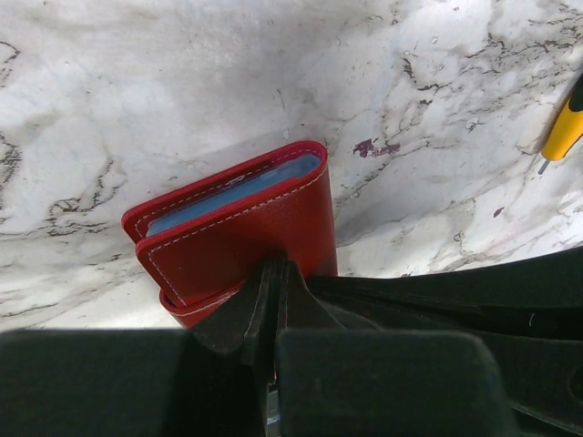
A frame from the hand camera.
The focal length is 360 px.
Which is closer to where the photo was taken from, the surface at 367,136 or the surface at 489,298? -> The surface at 489,298.
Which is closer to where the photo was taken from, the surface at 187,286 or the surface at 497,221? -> The surface at 187,286.
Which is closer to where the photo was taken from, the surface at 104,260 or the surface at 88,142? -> The surface at 88,142.
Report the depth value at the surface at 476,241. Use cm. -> About 27.0 cm.
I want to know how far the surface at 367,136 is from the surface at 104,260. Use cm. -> About 11.5 cm.
